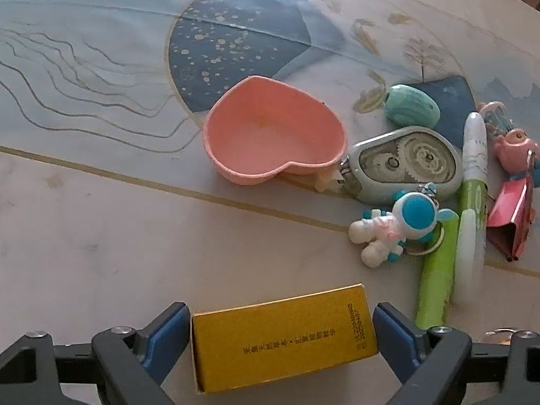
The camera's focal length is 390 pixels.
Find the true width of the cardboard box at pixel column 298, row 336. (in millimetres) 27 millimeters
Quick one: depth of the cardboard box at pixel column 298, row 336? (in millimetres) 131 millimeters
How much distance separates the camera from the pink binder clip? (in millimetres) 204 millimeters
